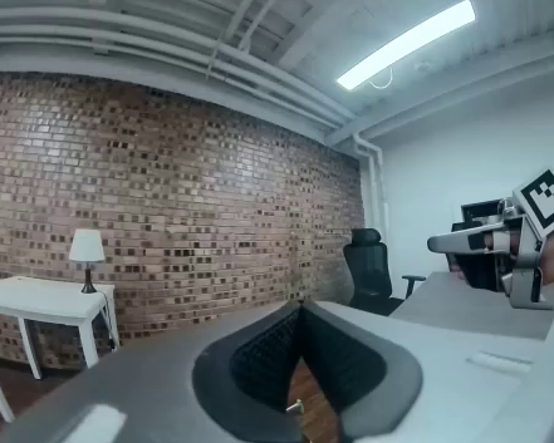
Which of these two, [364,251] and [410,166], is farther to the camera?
[410,166]

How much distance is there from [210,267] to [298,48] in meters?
2.009

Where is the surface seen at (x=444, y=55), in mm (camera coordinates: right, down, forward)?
(1736, -1753, 1104)

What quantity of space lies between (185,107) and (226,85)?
54.2 cm

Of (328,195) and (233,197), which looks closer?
(233,197)

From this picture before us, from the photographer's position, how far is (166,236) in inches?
53.10

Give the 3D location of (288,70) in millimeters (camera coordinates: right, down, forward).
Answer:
(79, -1451, 1505)

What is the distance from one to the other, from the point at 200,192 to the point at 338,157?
2011mm

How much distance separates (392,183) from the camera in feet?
7.539

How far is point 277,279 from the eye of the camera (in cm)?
183.3

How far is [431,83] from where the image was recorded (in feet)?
4.196

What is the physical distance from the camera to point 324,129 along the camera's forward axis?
248.3cm

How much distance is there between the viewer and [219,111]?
1649 millimetres

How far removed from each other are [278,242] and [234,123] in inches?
50.11

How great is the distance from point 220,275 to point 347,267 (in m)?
1.682

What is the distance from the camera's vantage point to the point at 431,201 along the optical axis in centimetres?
188.7

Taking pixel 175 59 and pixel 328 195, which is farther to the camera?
pixel 328 195

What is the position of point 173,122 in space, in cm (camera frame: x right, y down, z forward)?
(-90.3, -83.2, 141.6)

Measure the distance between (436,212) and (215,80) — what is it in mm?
2937

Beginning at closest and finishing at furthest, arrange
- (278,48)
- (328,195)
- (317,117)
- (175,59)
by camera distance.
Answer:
1. (175,59)
2. (278,48)
3. (317,117)
4. (328,195)

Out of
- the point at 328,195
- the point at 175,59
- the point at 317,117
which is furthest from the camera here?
the point at 328,195

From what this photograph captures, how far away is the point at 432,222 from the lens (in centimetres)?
187.7

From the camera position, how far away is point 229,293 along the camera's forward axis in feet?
5.139
